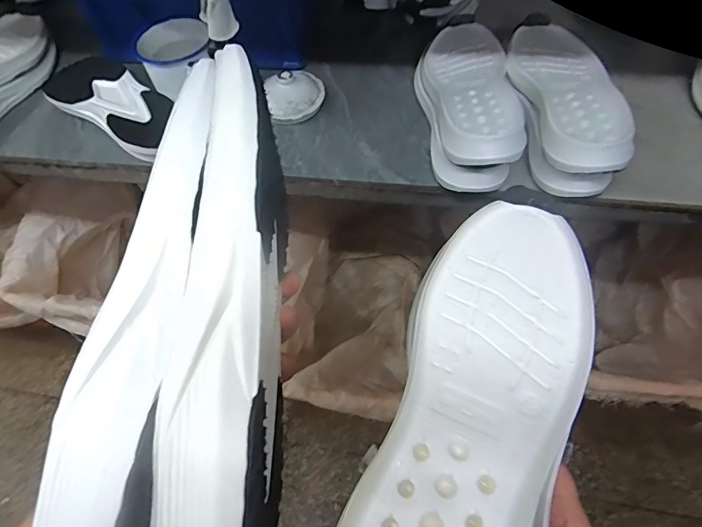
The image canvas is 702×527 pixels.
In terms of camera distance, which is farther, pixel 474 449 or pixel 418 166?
pixel 418 166

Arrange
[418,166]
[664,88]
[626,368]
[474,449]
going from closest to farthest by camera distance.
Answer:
[474,449] < [418,166] < [664,88] < [626,368]

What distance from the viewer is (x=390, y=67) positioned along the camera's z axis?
705mm

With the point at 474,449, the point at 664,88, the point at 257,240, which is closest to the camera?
the point at 257,240

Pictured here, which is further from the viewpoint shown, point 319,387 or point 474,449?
point 319,387

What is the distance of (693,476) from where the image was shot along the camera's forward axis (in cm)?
126.2

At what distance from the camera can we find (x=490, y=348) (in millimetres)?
289

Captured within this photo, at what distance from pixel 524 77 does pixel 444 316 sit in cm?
43.4

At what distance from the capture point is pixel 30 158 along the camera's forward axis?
0.654m

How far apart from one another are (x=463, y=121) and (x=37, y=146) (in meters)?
0.608

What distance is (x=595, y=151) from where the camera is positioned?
484 millimetres

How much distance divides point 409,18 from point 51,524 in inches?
30.27

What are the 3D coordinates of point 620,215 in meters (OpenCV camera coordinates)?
(0.336, -0.060, 0.565)

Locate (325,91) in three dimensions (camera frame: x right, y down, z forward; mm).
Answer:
(-37, -253, 665)

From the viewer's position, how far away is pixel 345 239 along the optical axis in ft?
3.999

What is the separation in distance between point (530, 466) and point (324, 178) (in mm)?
423

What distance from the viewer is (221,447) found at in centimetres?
18.6

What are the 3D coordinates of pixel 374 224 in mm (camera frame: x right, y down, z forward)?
(63, -104, 1193)

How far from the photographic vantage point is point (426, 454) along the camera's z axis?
0.257 m

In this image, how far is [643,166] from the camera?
22.83 inches

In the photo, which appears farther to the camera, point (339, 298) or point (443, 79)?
point (339, 298)

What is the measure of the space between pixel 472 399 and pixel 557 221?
0.133 m

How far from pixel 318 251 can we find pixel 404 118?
450 millimetres
